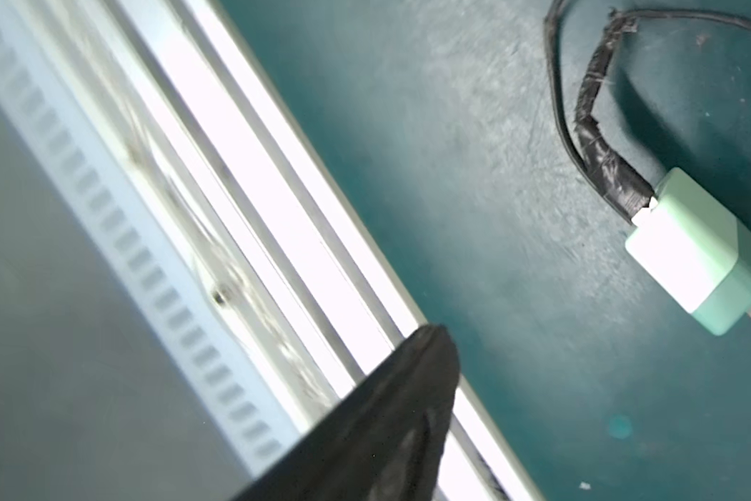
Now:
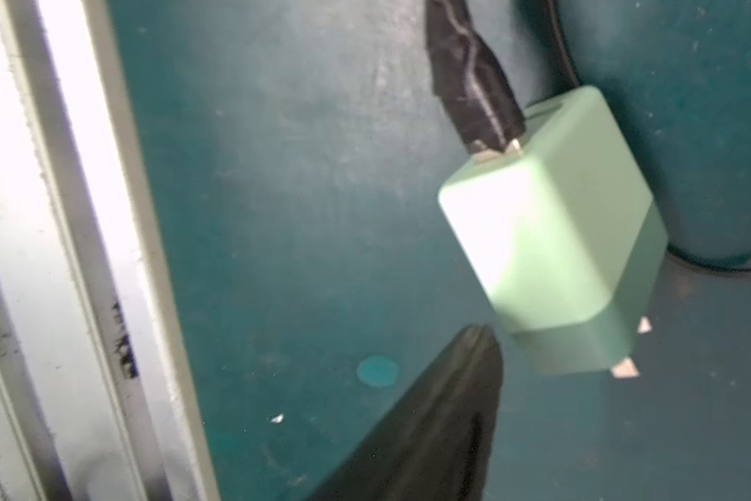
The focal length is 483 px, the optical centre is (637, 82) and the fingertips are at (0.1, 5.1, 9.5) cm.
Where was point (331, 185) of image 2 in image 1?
[538, 323]
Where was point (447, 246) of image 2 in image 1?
[611, 327]
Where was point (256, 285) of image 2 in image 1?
[533, 404]
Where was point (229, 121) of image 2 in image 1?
[477, 316]
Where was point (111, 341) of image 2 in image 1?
[487, 480]
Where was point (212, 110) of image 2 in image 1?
[468, 315]
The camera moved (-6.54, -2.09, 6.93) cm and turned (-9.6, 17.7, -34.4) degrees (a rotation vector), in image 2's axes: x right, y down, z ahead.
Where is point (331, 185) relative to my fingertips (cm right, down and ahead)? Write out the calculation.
Same point in image 1: (538, 323)
Lens distortion: small, but non-square pixels can throw off triangulation
Estimated depth ~ 13.3 cm
Right of the camera ~ -8.5 cm
Down from the camera ~ 2.7 cm
Offset = (right, down, depth) - fingertips = (-8.5, 2.7, 13.3) - (0.1, 5.1, 9.5) = (-8.6, -2.4, 3.8) cm
Between the fingers? no
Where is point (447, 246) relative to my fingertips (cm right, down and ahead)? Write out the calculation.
Same point in image 1: (611, 327)
Lens distortion: small, but non-square pixels can throw off triangulation
Estimated depth ~ 14.0 cm
Right of the camera ~ -5.6 cm
Down from the camera ~ 4.4 cm
Offset = (right, down, depth) - fingertips = (-5.6, 4.4, 14.0) - (0.1, 5.1, 9.5) = (-5.7, -0.7, 4.5) cm
Between the fingers? no
